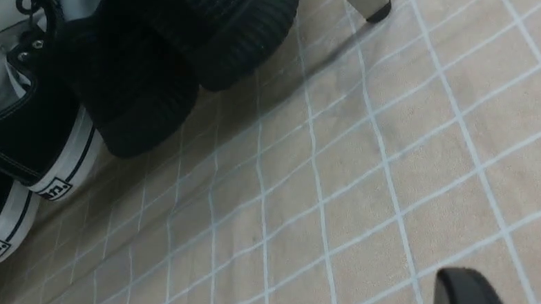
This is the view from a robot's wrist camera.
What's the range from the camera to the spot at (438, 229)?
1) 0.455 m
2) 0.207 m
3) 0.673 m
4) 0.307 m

4

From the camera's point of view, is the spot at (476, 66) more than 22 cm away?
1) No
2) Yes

2

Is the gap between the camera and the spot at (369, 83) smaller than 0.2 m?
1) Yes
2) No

2

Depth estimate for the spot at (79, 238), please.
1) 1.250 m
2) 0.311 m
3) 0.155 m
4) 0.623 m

4

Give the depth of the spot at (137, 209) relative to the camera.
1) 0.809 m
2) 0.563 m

2

